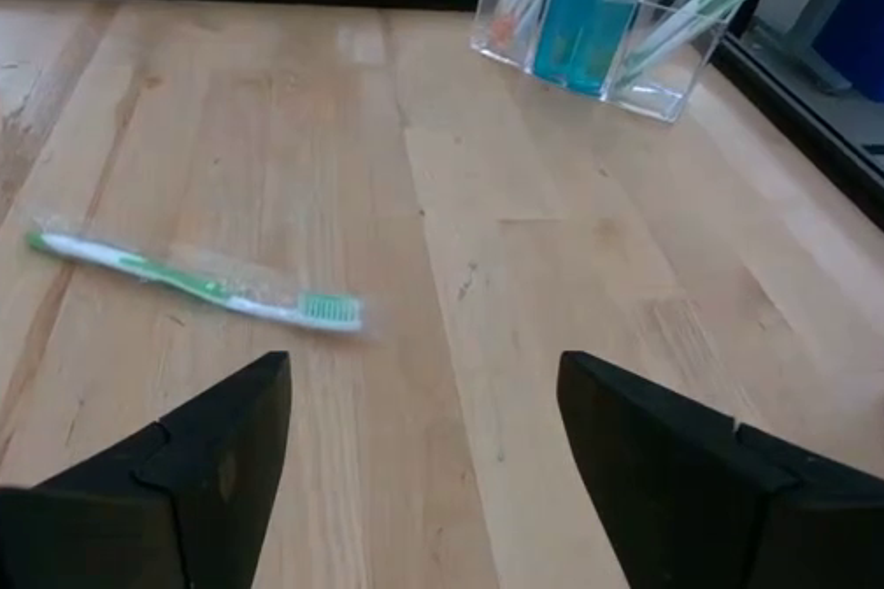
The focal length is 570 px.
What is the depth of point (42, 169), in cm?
33.6
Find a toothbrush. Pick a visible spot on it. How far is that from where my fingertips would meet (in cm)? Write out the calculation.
Where the fingertips would meet: at (425, 372), depth ≈ 10.9 cm
Toothbrush: at (321, 311), depth ≈ 27.5 cm
Ahead = object depth - fingertip depth = 27.5 - 10.9 = 16.6 cm
Right of the fingertips ≈ -3.4 cm
Down from the fingertips ≈ -0.1 cm
Total distance = √(ahead² + right² + down²) = √(16.6² + (-3.4)² + (-0.1)²) = 16.9 cm
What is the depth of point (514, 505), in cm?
21.9
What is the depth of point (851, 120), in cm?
225.9
